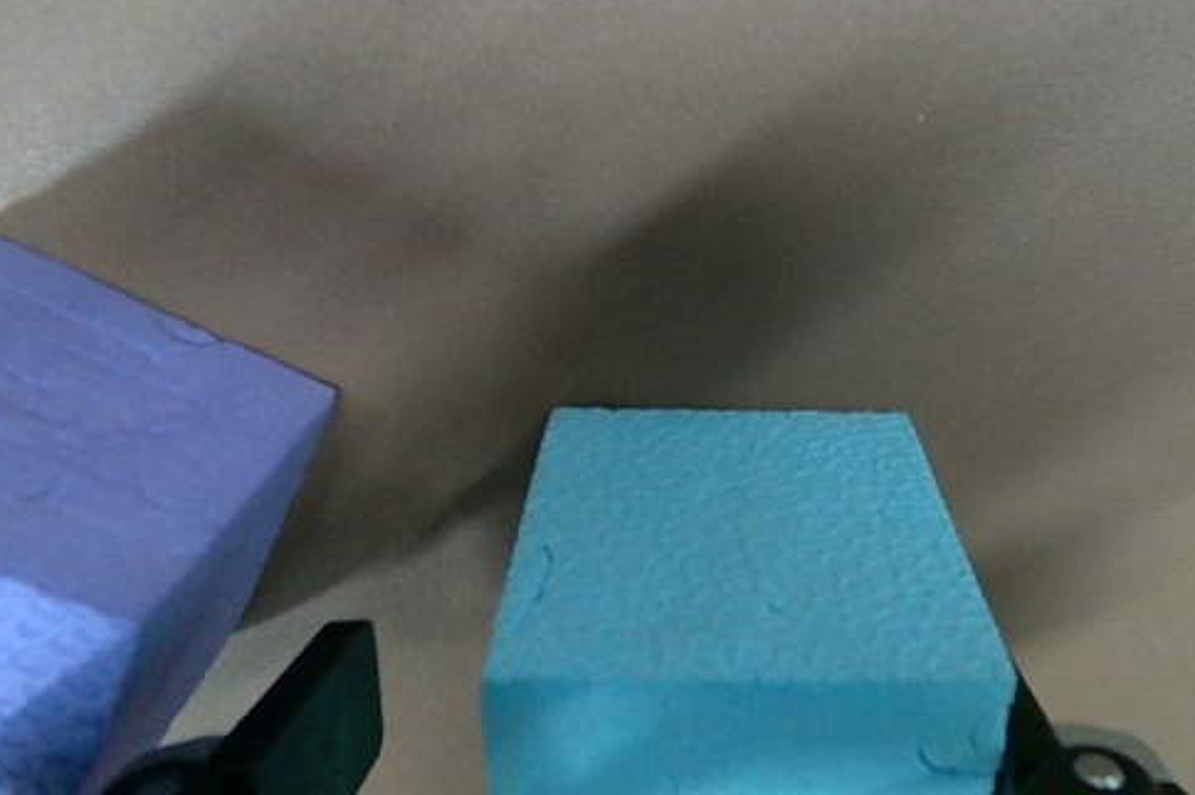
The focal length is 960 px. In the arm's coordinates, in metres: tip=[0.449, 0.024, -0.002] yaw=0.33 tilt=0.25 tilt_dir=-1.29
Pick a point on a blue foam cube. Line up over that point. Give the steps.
Blue foam cube: pixel (732, 653)
Where the gripper would land: (663, 611)
Gap right in the picture ≈ 0.012 m
Gap up in the picture ≈ 0.038 m (measured in the arm's xy plane; from this camera angle, the point appears below the landing spot)
Picture right, in the arm's axes = (cos(yaw), sin(yaw)) = (cos(0.33), sin(0.33)) = (0.946, 0.324)
Picture up, in the arm's axes = (-sin(yaw), cos(yaw)) = (-0.324, 0.946)
Move = gap right · picture right + gap up · picture up = 0.012 · (0.946, 0.324) + 0.038 · (-0.324, 0.946) = (-0.001, 0.040) m
Target = tip + move = (0.449, 0.024) + (-0.001, 0.040) = (0.448, 0.064) m
Length of the move = √((-0.001)² + 0.040²) = 0.040 m
Lined up to begin with (within 0.02 m)? 0.040 ≥ 0.02, so no
